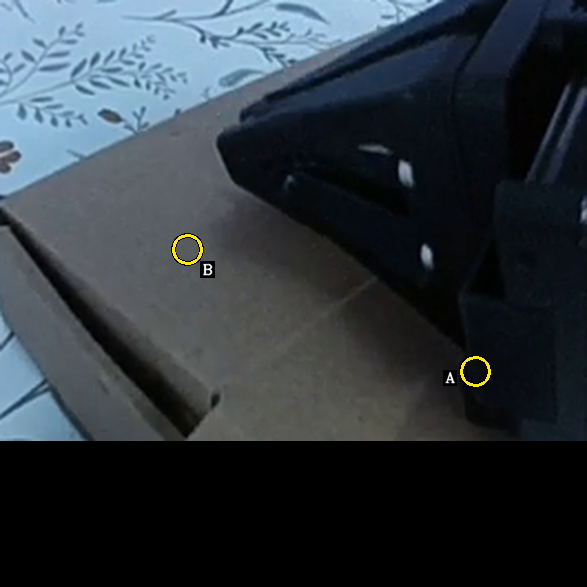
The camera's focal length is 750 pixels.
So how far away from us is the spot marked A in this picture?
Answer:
~125 mm
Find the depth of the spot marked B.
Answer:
~175 mm
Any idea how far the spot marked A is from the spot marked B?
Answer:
~78 mm
